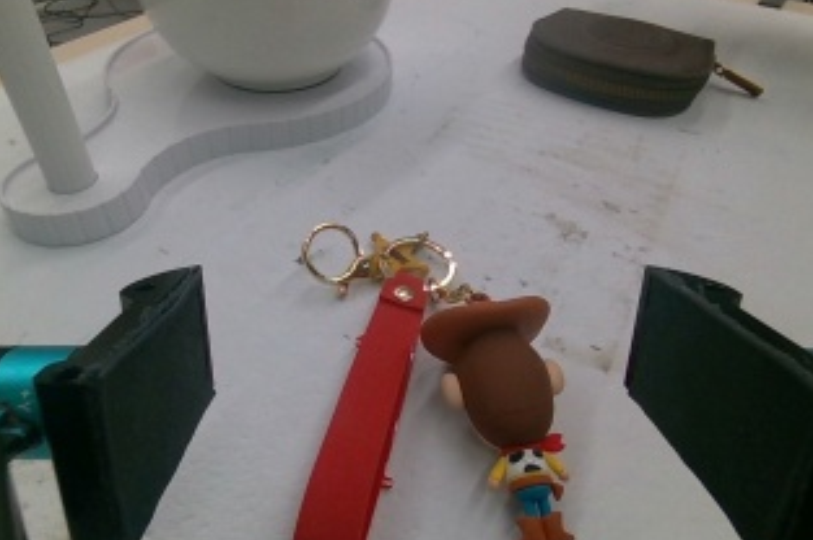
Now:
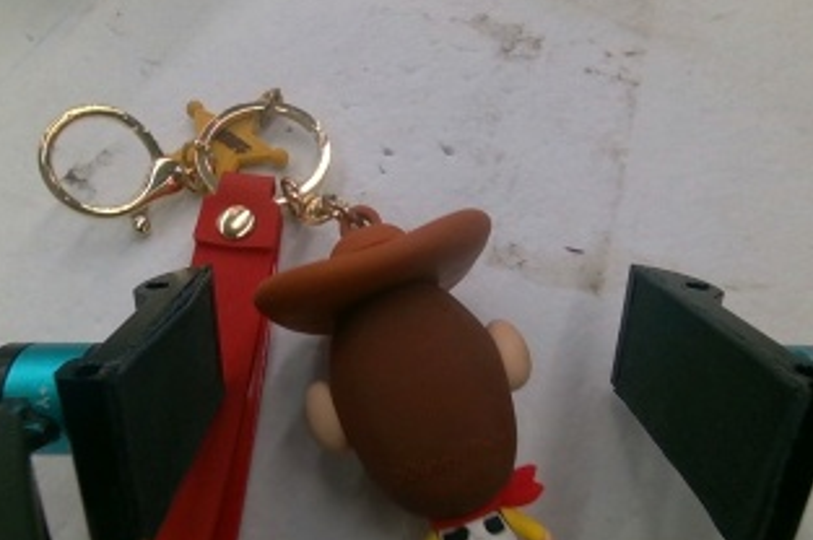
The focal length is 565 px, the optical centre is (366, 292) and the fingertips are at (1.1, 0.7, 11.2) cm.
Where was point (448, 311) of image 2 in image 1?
[523, 346]
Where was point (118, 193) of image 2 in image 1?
[332, 271]
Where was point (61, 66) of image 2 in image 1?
[296, 201]
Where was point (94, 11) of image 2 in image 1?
[316, 175]
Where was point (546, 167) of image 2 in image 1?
[584, 301]
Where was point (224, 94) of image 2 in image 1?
[393, 232]
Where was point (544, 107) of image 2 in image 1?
[585, 269]
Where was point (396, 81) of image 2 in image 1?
[495, 242]
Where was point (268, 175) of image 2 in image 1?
[418, 276]
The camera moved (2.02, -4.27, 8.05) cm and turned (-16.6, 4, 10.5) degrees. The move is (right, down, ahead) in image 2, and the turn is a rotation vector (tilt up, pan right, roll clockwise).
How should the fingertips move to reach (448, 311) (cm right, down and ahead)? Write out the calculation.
In image 1: (523, 346)
Lens distortion: small
Corrected for the turn = (523, 346) rotated by (16.6, -4, -10.5) degrees = (476, 156)
Disparity in y = 156 - 311 = -155 px
Pixels from centre = 156 - 292 = -136 px
Depth = (focal length * move down - pixels from centre * move ahead) / disparity = (565 * (-4.27) - (-136) * 8.05) / (-155) = (-2412.55 - (-1094.8)) / (-155) = -1317.75 / (-155) = 8.5 cm
Right of the camera = (x - centre x) * depth / focal length = (448 - 366) * 8.5 / 565 = 1.2 cm
Down from the camera = (y - centre y) * depth / focal length = (311 - 292) * 8.5 / 565 = 0.3 cm
From the fingertips = (right, down, depth) - fingertips = (1.2, 0.3, 8.5) - (1.1, 0.7, 11.2) = (0.1, -0.4, -2.7) cm
If I closed now, would that point be between the fingertips? maybe
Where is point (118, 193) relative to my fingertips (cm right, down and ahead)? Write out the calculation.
In image 1: (332, 271)
Lens distortion: small
Corrected for the turn = (332, 271) rotated by (16.6, -4, -10.5) degrees = (270, 112)
Disparity in x = 270 - 118 = 152 px
Pixels from centre = 270 - 366 = -96 px
Depth = (focal length * move right - pixels from centre * move ahead) / disparity = (565 * 2.02 - (-96) * 8.05) / 152 = (1141.3 - (-772.8)) / 152 = 1914.1 / 152 = 12.6 cm
Right of the camera = (x - centre x) * depth / focal length = (118 - 366) * 12.6 / 565 = -5.5 cm
Down from the camera = (y - centre y) * depth / focal length = (193 - 292) * 12.6 / 565 = -2.2 cm
From the fingertips = (right, down, depth) - fingertips = (-5.5, -2.2, 12.6) - (1.1, 0.7, 11.2) = (-6.6, -2.9, 1.4) cm
If I closed now, would that point be between the fingertips? no
